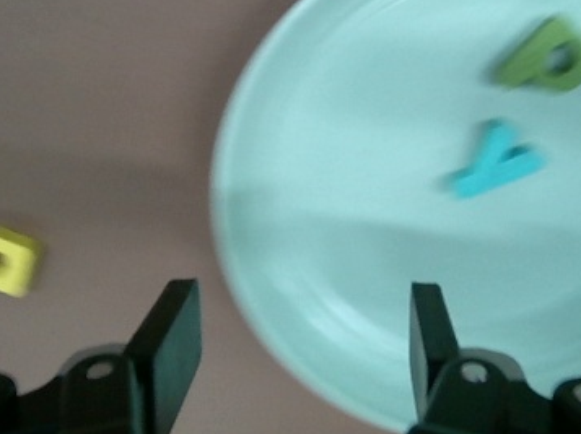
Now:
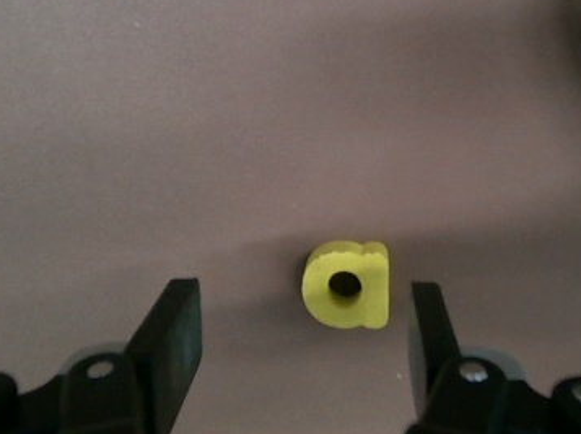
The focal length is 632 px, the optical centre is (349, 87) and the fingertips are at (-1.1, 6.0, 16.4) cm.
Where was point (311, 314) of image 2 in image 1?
out of view
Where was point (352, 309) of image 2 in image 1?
out of view
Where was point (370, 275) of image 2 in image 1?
[9, 258]
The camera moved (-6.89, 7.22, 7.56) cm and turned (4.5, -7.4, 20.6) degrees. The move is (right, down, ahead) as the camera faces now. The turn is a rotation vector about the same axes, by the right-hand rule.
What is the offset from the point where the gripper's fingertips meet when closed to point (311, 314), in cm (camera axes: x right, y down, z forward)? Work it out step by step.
Same point in image 1: out of view, so can't triangulate
Estimated depth ≈ 18.3 cm
Right of the camera = (x − centre x) × depth / focal length = (311 − 349) × 18.3 / 632 = -1.1 cm
Down from the camera = (y − centre y) × depth / focal length = (314 − 87) × 18.3 / 632 = 6.6 cm
Offset = (right, down, depth) − fingertips = (-1.1, 6.6, 18.3) − (-1.1, 6.0, 16.4) = (0.0, 0.6, 1.9) cm
If I closed now, would that point be between the fingertips? no
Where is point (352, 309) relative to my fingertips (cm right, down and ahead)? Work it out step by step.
Same point in image 1: out of view, so can't triangulate
Estimated depth ≈ 18.1 cm
Right of the camera = (x − centre x) × depth / focal length = (352 − 349) × 18.1 / 632 = 0.1 cm
Down from the camera = (y − centre y) × depth / focal length = (309 − 87) × 18.1 / 632 = 6.4 cm
Offset = (right, down, depth) − fingertips = (0.1, 6.4, 18.1) − (-1.1, 6.0, 16.4) = (1.2, 0.4, 1.7) cm
If I closed now, would that point be between the fingertips? no
